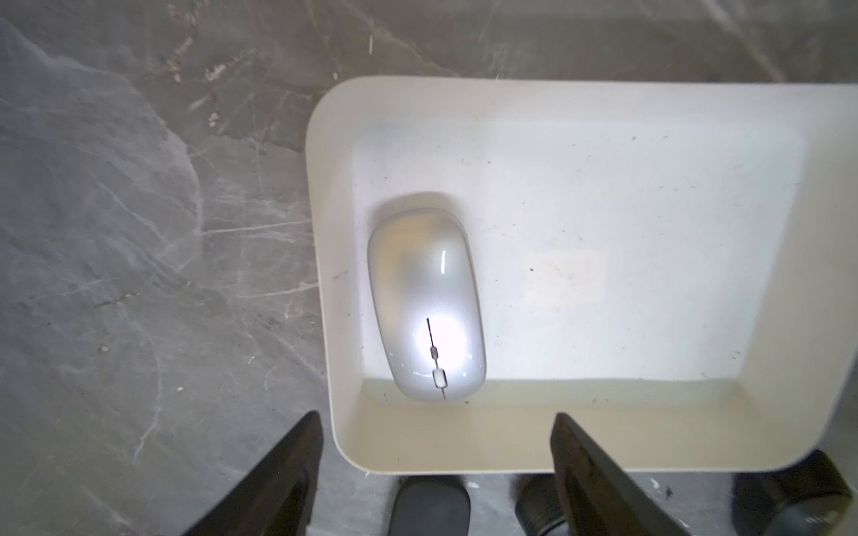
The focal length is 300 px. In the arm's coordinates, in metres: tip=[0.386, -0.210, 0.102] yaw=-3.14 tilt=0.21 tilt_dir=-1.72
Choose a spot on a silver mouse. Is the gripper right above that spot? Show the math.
Silver mouse: pixel (421, 270)
Spot straight below the gripper: (425, 327)
Offset right in the image ≈ -0.002 m
Offset up in the image ≈ 0.029 m
Image right, in the arm's axes = (cos(yaw), sin(yaw)) = (cos(-3.14), sin(-3.14)) = (-1.000, -0.002)
Image up, in the arm's axes = (-sin(yaw), cos(yaw)) = (0.002, -1.000)
Move = offset right × image right + offset up × image up = -0.002 × (-1.000, -0.002) + 0.029 × (0.002, -1.000) = (0.002, -0.029) m
Target = tip + move = (0.386, -0.210) + (0.002, -0.029) = (0.388, -0.239) m
Length of the move = √(0.002² + (-0.029)²) = 0.029 m
Lined up (within 0.02 m)? 0.029 ≥ 0.02, so no
